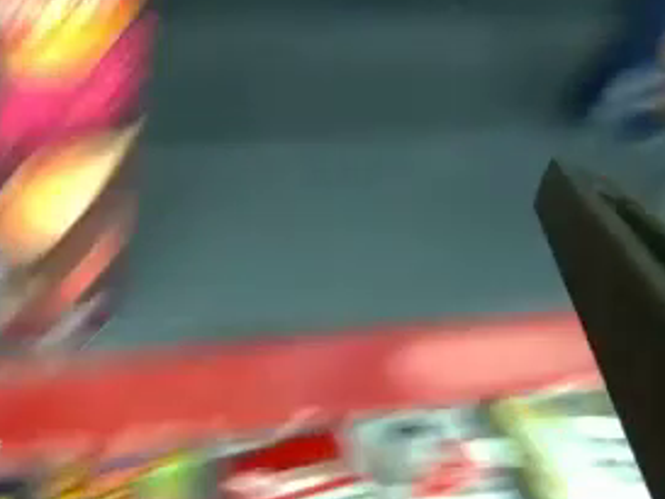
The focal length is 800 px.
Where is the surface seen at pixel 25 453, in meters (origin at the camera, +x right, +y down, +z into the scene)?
(-0.118, 0.080, 0.295)

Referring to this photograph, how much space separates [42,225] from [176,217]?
0.444ft

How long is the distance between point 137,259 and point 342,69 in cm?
23.8

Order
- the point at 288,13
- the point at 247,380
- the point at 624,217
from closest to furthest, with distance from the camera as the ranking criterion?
the point at 624,217 → the point at 247,380 → the point at 288,13

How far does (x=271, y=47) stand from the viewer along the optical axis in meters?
0.54

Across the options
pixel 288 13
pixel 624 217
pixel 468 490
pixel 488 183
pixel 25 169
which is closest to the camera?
pixel 624 217

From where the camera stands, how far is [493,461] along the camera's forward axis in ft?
2.67

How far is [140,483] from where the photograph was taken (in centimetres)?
66.6

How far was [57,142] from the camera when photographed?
0.23 m

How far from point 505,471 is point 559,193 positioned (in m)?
0.73

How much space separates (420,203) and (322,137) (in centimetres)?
7.0

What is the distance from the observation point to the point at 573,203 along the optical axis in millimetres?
128

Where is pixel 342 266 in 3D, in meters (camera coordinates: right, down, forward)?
(0.003, 0.008, 0.387)

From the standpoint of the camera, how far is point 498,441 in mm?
815

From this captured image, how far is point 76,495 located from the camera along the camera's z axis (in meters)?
0.64

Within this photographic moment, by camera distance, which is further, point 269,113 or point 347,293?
point 269,113

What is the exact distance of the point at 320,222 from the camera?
409 millimetres

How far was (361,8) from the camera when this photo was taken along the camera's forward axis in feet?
2.01

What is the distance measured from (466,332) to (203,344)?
121 millimetres

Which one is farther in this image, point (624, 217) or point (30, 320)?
point (30, 320)

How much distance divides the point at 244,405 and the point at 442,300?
109 millimetres

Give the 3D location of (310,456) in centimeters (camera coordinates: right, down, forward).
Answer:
(-2.3, 18.8, 74.4)

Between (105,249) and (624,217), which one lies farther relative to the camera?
(105,249)
